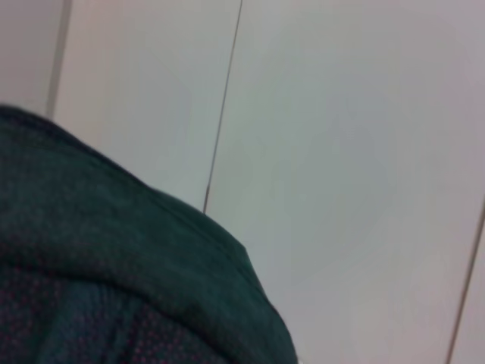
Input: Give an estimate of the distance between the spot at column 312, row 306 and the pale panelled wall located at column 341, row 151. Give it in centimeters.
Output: The distance separating the spot at column 312, row 306 and the pale panelled wall located at column 341, row 151 is roughly 18.4 centimeters.
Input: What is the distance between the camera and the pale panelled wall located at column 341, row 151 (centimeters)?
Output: From the lens, the pale panelled wall located at column 341, row 151 is about 52.3 centimeters away.
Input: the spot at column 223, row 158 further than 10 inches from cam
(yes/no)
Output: yes
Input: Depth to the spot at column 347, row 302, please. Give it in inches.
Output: Seen from the camera, the spot at column 347, row 302 lies at a depth of 20.0 inches.
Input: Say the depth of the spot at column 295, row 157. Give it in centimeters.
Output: In camera coordinates, the spot at column 295, row 157 has a depth of 57.0 centimeters.
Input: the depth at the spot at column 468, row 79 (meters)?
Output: The spot at column 468, row 79 is at a depth of 0.430 meters.
